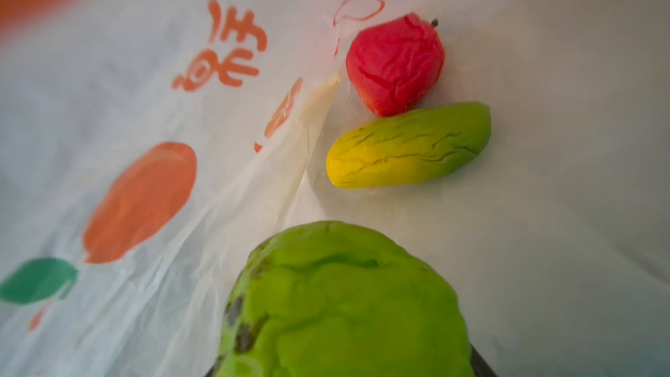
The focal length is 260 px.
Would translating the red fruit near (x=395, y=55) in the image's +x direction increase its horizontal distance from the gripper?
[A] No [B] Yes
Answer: B
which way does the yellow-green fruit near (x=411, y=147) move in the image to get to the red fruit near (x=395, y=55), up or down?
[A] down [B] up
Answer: B
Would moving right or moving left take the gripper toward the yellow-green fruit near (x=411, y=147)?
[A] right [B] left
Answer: A
